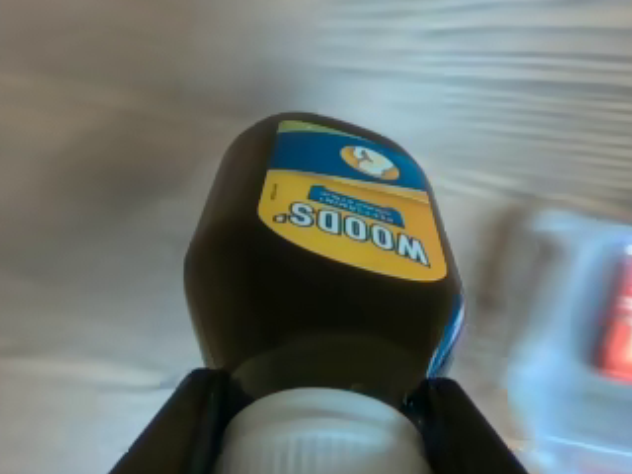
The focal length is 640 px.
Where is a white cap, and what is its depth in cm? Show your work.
Location: (324, 471)
Edges: (218, 460), (425, 460)
Size in the image = 425 - 218 = 207 px
Physical size ~ 2.5 cm
Depth = focal length * physical size / size in the image = 640 * 2.5 / 207 = 7.7 cm
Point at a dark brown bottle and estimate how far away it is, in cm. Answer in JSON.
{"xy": [324, 291], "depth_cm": 9.9}
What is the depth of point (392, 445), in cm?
7.5
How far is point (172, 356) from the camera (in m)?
0.389
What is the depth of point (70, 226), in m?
0.371
